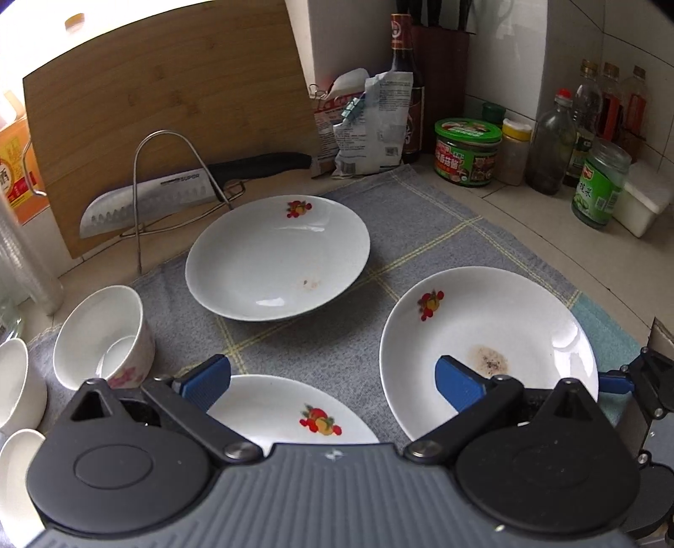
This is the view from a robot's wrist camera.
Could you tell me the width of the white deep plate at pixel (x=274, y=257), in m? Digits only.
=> 0.180
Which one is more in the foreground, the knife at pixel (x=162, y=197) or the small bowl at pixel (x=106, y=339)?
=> small bowl
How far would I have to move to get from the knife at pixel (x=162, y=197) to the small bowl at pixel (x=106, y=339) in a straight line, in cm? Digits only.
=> 17.0
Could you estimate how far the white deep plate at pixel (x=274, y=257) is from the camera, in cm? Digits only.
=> 32.5
